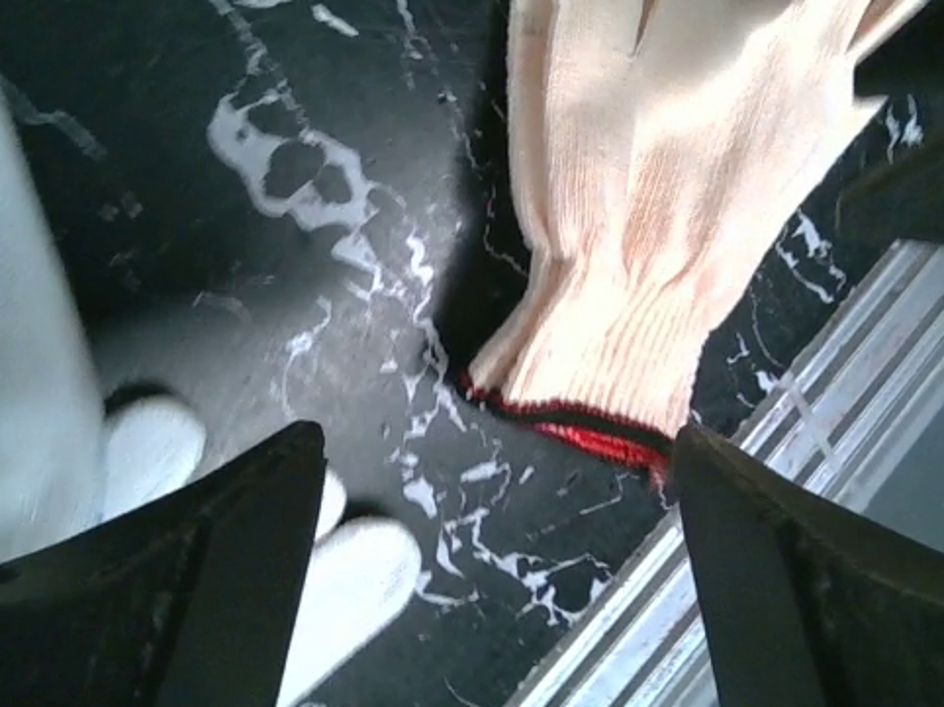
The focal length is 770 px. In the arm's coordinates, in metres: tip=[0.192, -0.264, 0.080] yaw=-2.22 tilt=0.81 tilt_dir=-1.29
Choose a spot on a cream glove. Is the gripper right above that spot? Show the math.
Cream glove: at (684, 53)
Going straight down, the gripper lands at: (366, 360)
Error right in the picture ≈ 0.090 m
Error up in the picture ≈ 0.081 m
Picture right, in the arm's axes = (cos(yaw), sin(yaw)) = (cos(-2.22), sin(-2.22)) = (-0.605, -0.797)
Picture up, in the arm's axes = (-sin(yaw), cos(yaw)) = (0.797, -0.605)
Move = error right × picture right + error up × picture up = 0.090 × (-0.605, -0.797) + 0.081 × (0.797, -0.605) = (0.010, -0.121) m
Goal = tip + move = (0.192, -0.264) + (0.010, -0.121) = (0.202, -0.385) m
Length of the move = √(0.010² + (-0.121)²) = 0.121 m
Lined up (within 0.02 m)? 0.121 ≥ 0.02, so no
